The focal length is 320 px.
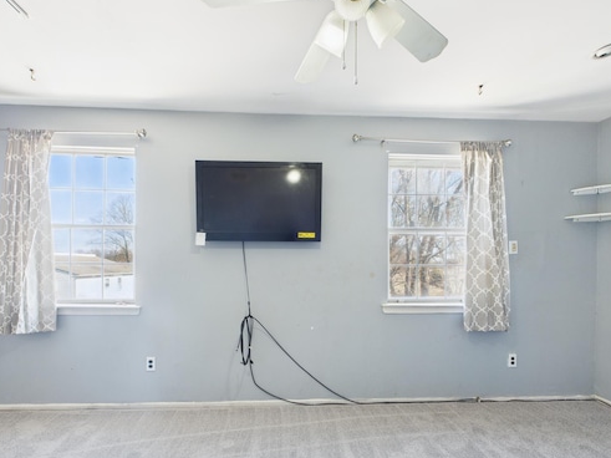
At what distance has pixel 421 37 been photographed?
1.31 m

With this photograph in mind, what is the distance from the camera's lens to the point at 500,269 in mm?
2851

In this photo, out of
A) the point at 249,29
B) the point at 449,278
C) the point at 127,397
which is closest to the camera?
the point at 249,29

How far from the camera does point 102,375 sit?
8.40 feet

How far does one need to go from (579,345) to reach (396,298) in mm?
1721

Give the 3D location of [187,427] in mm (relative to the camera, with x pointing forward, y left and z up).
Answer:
(2298, 893, -1491)

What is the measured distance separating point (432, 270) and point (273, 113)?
2.03 metres

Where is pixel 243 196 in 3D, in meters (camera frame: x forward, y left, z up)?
(2.65, 0.53, 0.27)

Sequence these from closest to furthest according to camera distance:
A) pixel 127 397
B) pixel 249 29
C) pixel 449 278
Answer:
pixel 249 29 → pixel 127 397 → pixel 449 278

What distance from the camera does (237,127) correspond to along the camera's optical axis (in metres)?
2.77

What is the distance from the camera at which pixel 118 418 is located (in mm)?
2392

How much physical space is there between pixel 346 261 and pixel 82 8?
2.37 metres

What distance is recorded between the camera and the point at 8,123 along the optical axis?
101 inches

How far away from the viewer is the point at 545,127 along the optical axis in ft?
10.0

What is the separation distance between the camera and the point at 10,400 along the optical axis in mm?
2468

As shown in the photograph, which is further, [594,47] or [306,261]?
[306,261]

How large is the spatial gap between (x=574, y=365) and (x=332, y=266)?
93.6 inches

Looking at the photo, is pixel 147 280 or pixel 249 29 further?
pixel 147 280

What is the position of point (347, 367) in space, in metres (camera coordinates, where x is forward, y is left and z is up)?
(2.78, -0.36, -1.22)

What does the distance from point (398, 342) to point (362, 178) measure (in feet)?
4.88

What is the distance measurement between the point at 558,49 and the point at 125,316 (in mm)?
3551

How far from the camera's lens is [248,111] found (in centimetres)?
277

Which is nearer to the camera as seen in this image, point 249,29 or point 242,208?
point 249,29
